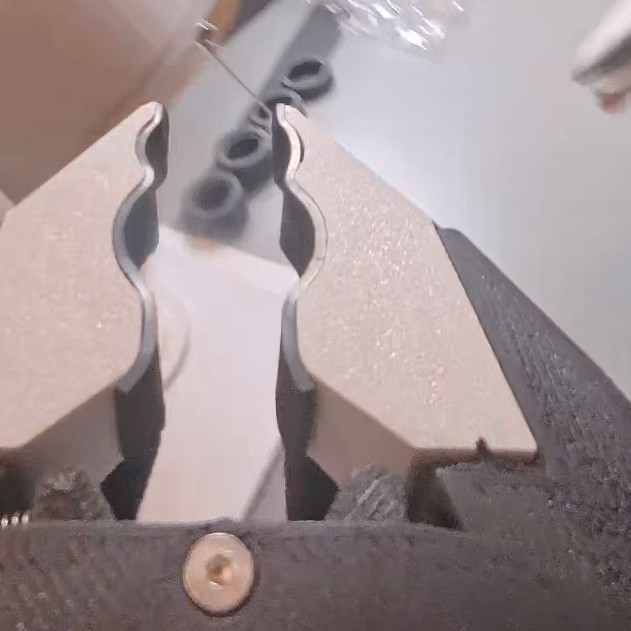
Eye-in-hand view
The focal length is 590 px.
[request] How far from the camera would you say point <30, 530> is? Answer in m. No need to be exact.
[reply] 0.06
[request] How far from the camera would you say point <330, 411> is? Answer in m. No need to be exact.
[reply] 0.08
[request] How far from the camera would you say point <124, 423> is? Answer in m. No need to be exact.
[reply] 0.07
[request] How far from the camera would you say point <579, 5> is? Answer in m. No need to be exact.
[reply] 0.45
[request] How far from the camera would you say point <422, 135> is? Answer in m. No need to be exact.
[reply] 0.41
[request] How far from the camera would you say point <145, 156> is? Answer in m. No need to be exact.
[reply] 0.11
